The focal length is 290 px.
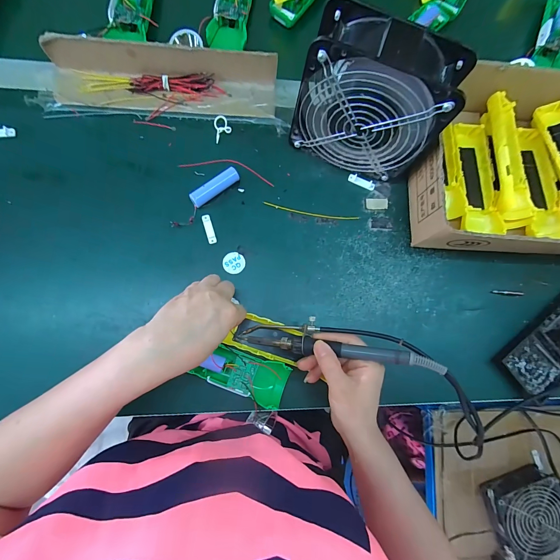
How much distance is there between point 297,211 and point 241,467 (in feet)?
0.98

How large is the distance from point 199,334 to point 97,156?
0.29 meters

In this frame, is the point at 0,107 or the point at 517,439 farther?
the point at 517,439

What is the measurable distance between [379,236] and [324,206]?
83 millimetres

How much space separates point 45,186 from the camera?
368mm

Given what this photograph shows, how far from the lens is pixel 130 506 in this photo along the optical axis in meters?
0.19

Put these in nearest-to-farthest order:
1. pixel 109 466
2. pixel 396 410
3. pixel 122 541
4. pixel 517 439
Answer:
pixel 122 541, pixel 109 466, pixel 517 439, pixel 396 410

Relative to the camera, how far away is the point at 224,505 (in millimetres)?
191

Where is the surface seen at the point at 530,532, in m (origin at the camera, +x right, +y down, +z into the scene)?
(0.433, 0.438, 0.491)

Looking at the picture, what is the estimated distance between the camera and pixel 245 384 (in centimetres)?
32.2

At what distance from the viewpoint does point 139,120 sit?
0.39 metres

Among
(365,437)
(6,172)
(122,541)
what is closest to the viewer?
(122,541)

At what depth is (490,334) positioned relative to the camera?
0.39 m

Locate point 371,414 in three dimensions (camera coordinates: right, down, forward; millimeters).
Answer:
(92, 135, 288)

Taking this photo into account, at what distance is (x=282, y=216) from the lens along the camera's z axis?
0.39 metres

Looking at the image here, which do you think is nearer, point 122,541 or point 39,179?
point 122,541

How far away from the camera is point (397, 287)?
391 millimetres

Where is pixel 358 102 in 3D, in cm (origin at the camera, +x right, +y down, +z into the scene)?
(7.9, -17.7, 30.9)

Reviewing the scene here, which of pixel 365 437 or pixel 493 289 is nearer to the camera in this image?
pixel 365 437

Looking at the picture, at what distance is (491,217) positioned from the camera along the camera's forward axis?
387 mm

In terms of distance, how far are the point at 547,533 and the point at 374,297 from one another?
54.8cm

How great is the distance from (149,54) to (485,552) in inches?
37.39

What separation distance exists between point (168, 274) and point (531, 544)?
2.451 ft
